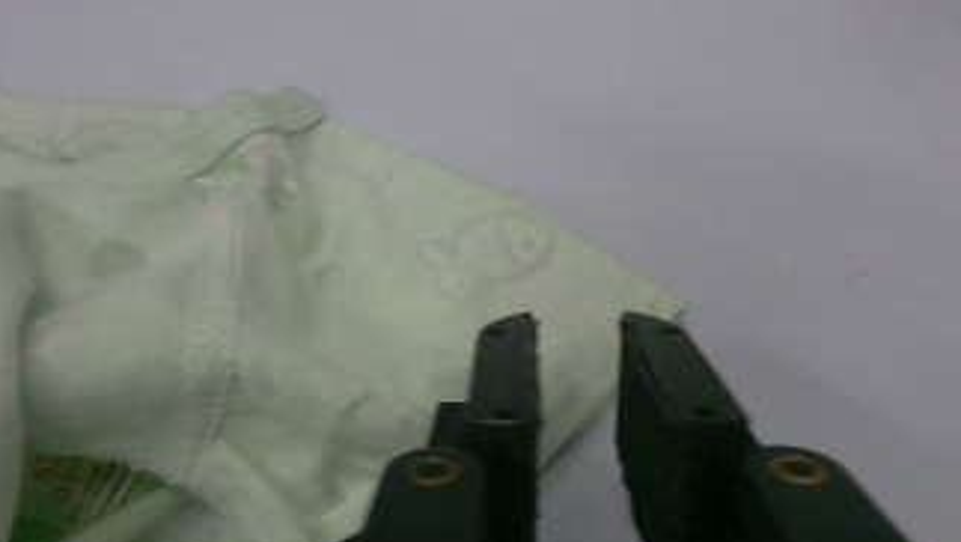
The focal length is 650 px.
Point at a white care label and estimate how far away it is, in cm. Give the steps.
Position in the image: (75, 492)
Endpoints: (70, 527), (82, 457)
Span in the image = sqrt((82 - 70)^2 + (527 - 457)^2) = 71 px
Actual span: about 1.0 cm
Distance from the camera = focal length * actual span / span in the image = 650 * 1.0 / 71 = 9.2 cm
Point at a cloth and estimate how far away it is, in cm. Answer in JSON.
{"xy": [200, 287], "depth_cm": 10.4}
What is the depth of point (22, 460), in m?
0.090
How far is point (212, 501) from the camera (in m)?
0.096
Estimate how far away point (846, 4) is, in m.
0.184
